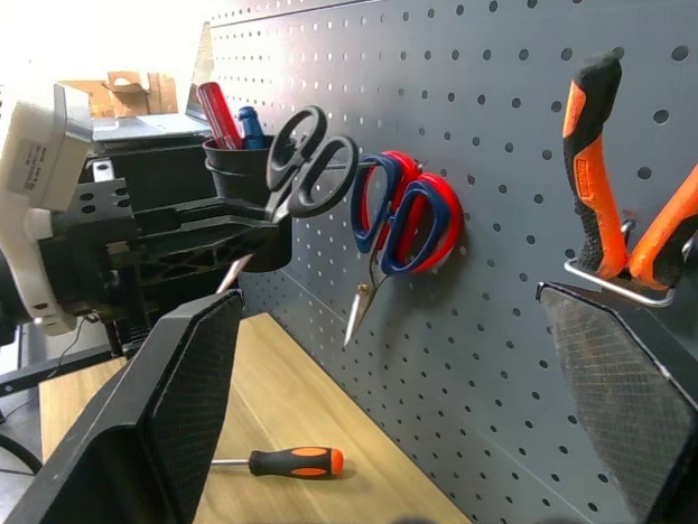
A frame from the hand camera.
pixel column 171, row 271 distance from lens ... 22.0 centimetres.
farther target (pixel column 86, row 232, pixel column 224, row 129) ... Pixel column 224, row 129.
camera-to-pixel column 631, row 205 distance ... 19.9 centimetres.
